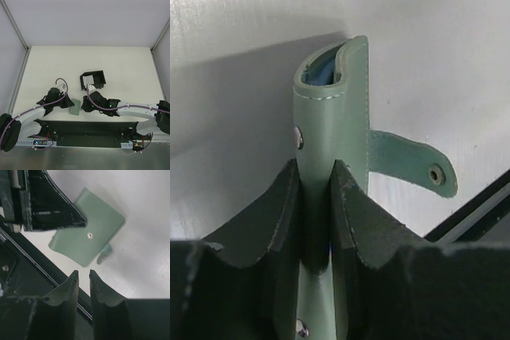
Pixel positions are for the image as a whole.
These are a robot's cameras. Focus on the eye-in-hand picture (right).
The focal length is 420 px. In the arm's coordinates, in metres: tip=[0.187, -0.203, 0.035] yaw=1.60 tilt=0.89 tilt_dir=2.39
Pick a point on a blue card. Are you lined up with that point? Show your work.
Blue card: pixel (320, 71)
Going straight down, the gripper lands at: (269, 153)
Error right in the image: about -0.002 m
Error up in the image: about 0.038 m
Image right, in the arm's axes = (cos(yaw), sin(yaw)) = (cos(1.60), sin(1.60)) = (-0.029, 1.000)
Image up, in the arm's axes = (-sin(yaw), cos(yaw)) = (-1.000, -0.029)
Move = error right * image right + error up * image up = -0.002 * (-0.029, 1.000) + 0.038 * (-1.000, -0.029) = (-0.038, -0.003) m
Target = tip + move = (0.187, -0.203) + (-0.038, -0.003) = (0.149, -0.206) m
Length of the move = sqrt((-0.038)^2 + (-0.003)^2) = 0.038 m
Lined up (within 0.02 m)? 0.038 >= 0.02, so no
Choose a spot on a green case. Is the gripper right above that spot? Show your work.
Green case: pixel (328, 114)
Going straight down, the gripper lands at: (269, 153)
Error right in the image: about -0.016 m (as if seen from straight overhead; perspective puts the point's pixel right of the landing spot)
Error up in the image: about 0.030 m
Image right, in the arm's axes = (cos(yaw), sin(yaw)) = (cos(1.60), sin(1.60)) = (-0.029, 1.000)
Image up, in the arm's axes = (-sin(yaw), cos(yaw)) = (-1.000, -0.029)
Move = error right * image right + error up * image up = -0.016 * (-0.029, 1.000) + 0.030 * (-1.000, -0.029) = (-0.030, -0.017) m
Target = tip + move = (0.187, -0.203) + (-0.030, -0.017) = (0.157, -0.220) m
Length of the move = sqrt((-0.030)^2 + (-0.017)^2) = 0.034 m
Lined up (within 0.02 m)? 0.034 >= 0.02, so no
